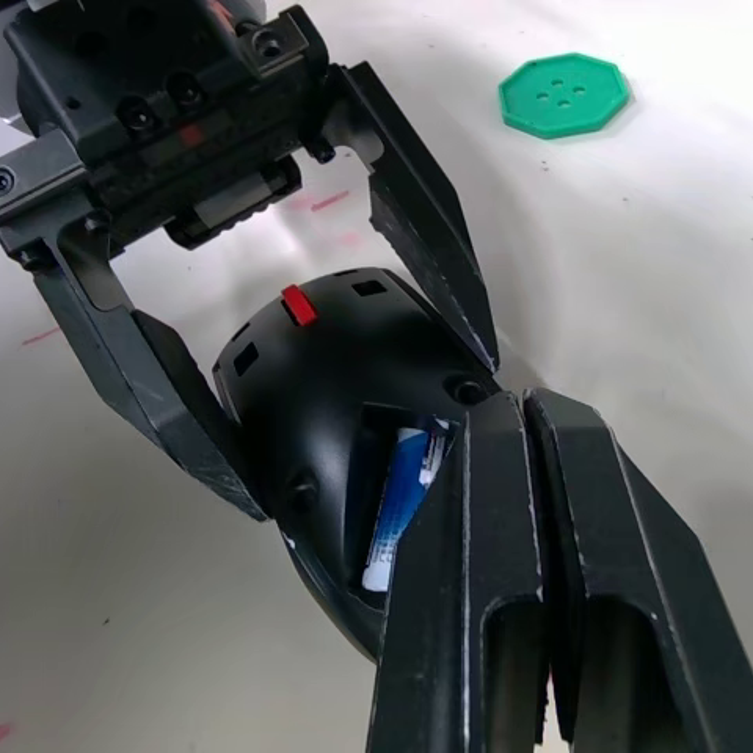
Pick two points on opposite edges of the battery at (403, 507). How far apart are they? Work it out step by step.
Physical span ~ 3.3 cm
Edges: (382, 591), (424, 430)
Apparent span = sqrt((424 - 382)**2 + (591 - 430)**2) = 166 px
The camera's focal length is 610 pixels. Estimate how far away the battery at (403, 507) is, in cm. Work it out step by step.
Distance from the camera = focal length * physical span / apparent span = 610 * 3.3 / 166 = 12.1 cm
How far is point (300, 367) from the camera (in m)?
0.139
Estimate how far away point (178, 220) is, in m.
0.157
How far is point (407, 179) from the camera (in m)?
0.136
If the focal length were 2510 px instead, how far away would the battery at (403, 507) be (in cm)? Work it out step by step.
Distance from the camera = focal length * physical span / apparent span = 2510 * 3.3 / 166 = 49.9 cm
